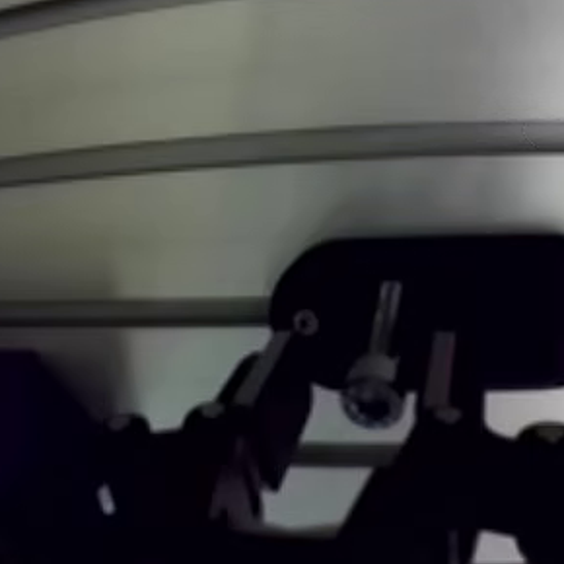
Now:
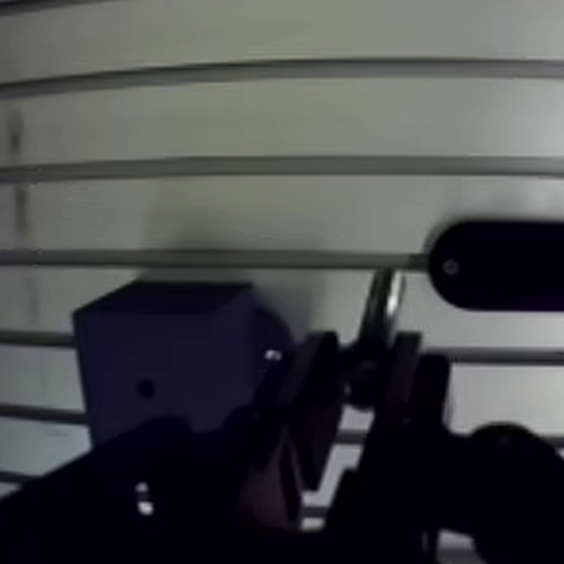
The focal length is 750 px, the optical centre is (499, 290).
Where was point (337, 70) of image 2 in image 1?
[120, 9]
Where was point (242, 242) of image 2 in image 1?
[16, 287]
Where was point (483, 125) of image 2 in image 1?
[346, 73]
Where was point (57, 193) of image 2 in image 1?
out of view
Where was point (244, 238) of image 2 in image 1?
[17, 281]
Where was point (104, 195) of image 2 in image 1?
out of view
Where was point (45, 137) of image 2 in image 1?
out of view
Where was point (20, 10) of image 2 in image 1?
out of view
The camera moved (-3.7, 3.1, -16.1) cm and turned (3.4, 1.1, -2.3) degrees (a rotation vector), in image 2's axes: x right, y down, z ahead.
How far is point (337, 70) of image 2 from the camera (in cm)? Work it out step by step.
In image 1: (120, 9)
Lens distortion: too large to triangulate
Depth ≈ 36.6 cm
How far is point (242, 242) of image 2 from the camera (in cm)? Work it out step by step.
In image 1: (16, 287)
Lens distortion: too large to triangulate
Depth ≈ 38.0 cm
